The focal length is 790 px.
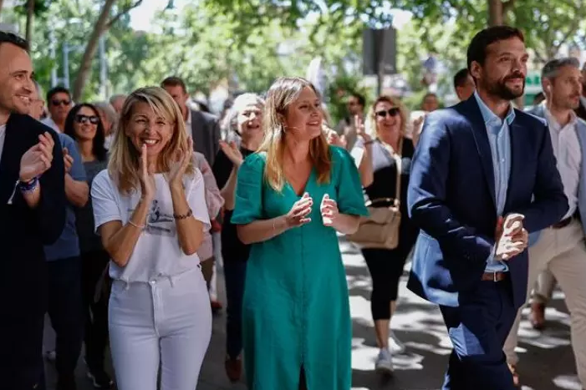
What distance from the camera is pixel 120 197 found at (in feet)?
12.2

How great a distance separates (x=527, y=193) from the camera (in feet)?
12.3

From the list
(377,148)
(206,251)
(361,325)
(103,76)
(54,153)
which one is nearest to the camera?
(54,153)

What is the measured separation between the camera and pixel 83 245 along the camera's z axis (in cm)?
569

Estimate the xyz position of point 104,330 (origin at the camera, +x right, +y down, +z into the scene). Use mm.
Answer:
(-1357, 977, 5694)

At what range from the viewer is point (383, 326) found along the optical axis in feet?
19.6

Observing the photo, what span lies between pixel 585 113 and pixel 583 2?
71.8ft

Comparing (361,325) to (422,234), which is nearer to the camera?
(422,234)

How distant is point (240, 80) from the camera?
253 feet

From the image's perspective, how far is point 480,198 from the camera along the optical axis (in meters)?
3.66

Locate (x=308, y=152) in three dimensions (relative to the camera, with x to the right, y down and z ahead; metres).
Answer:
(0.08, -0.22, 4.14)

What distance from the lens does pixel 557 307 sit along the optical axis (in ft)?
26.4

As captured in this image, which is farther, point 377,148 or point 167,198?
point 377,148

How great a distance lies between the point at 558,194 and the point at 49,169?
2.35 m

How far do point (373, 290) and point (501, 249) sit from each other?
2666 millimetres

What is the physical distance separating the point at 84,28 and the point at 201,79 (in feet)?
32.5

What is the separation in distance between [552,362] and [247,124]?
3015mm

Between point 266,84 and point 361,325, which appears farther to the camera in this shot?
point 266,84

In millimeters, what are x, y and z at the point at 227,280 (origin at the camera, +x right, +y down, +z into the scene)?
(-481, 628, 5843)

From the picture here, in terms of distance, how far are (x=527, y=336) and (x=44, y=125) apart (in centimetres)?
487

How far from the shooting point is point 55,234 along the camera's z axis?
3.49 metres

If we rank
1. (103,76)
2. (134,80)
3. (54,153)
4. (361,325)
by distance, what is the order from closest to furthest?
(54,153), (361,325), (103,76), (134,80)

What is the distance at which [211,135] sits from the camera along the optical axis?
870 centimetres
